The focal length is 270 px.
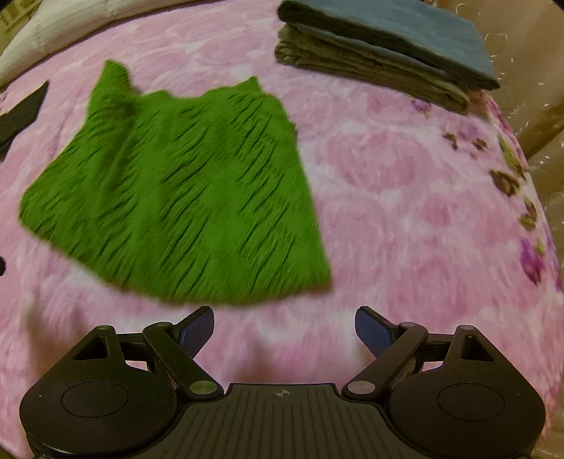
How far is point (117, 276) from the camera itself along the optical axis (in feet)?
0.717

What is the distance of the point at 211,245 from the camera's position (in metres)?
0.229

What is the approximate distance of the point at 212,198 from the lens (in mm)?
244

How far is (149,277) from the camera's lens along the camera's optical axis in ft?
0.720

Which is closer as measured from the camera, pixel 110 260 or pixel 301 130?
pixel 110 260

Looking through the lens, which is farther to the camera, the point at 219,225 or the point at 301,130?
the point at 301,130

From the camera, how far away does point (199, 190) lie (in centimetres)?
24.4

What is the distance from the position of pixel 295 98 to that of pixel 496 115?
0.357 meters

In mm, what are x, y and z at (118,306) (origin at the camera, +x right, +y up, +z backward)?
(-179, -81, -247)

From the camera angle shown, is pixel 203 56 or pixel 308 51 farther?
pixel 203 56

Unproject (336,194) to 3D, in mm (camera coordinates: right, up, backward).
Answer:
(57, 37, -277)

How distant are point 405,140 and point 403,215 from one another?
105 millimetres

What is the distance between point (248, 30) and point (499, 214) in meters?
0.505

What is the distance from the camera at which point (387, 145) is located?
296mm

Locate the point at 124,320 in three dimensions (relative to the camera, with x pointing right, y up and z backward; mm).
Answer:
(-169, -95, -241)

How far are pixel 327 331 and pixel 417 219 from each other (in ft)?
0.494

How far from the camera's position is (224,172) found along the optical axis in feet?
0.851

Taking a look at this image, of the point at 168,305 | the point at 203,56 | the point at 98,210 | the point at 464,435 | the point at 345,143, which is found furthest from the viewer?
the point at 203,56

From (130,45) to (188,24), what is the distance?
0.132 m

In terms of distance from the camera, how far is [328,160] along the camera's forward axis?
11.52 inches

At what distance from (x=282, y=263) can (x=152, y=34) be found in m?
0.562

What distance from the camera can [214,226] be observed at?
234mm

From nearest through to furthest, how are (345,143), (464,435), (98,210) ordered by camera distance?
1. (464,435)
2. (98,210)
3. (345,143)
